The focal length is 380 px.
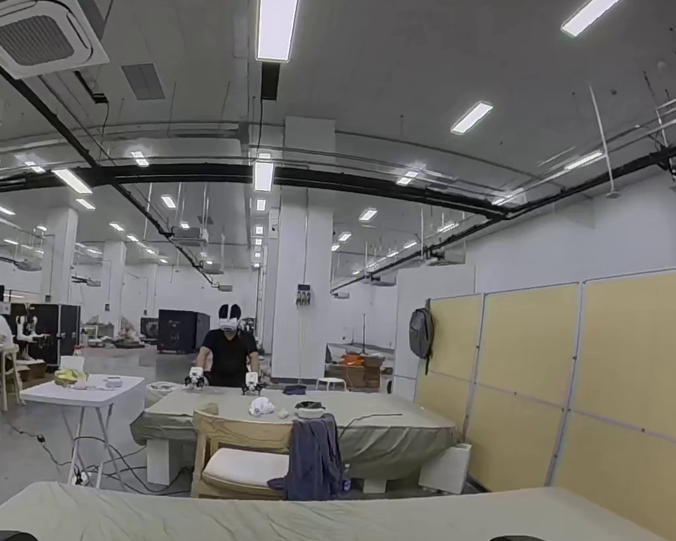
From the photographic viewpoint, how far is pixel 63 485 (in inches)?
32.48

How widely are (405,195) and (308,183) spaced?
1.828m

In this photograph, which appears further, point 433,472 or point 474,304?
point 474,304

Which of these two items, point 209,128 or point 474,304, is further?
point 209,128

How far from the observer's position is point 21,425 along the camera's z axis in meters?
2.409

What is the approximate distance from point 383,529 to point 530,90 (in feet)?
23.155

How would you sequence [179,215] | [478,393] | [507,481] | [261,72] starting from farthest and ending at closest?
[179,215] > [261,72] > [478,393] > [507,481]

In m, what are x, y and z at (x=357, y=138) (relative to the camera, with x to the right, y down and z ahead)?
(0.509, -2.918, 8.184)

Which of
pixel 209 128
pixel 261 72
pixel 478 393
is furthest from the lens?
pixel 209 128

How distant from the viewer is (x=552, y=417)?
71.40 inches

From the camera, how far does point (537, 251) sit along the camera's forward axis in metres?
8.315

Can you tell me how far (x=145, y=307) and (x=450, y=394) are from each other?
24.587 ft

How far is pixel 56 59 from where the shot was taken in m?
2.404

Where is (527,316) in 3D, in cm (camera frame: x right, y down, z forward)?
(121.1, 23.4, 224.3)

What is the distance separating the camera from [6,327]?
2912 mm

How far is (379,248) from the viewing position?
9.690 meters

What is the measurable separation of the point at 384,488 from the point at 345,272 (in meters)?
7.280

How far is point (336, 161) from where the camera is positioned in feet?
26.585

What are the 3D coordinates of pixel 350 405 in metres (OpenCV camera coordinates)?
(0.111, 0.968, 2.636)

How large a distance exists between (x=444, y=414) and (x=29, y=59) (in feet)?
15.522

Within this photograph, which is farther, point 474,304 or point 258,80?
point 258,80

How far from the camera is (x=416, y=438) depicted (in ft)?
7.028

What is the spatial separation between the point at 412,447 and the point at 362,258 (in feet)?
24.557
